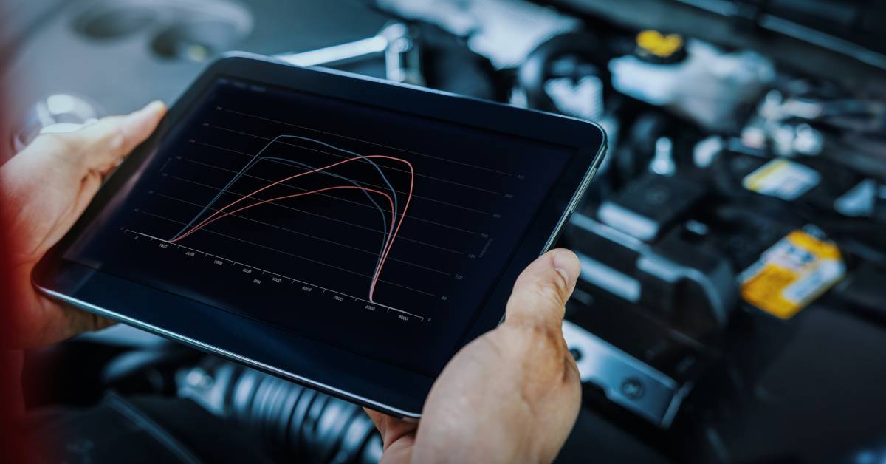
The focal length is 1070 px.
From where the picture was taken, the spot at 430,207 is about 0.576 meters away.
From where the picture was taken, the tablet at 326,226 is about 0.584 meters away.
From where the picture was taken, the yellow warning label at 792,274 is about 0.710 meters away.
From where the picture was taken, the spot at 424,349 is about 0.539 meters away.
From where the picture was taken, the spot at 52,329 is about 0.654 meters away.
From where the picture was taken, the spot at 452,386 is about 0.509 meters away.
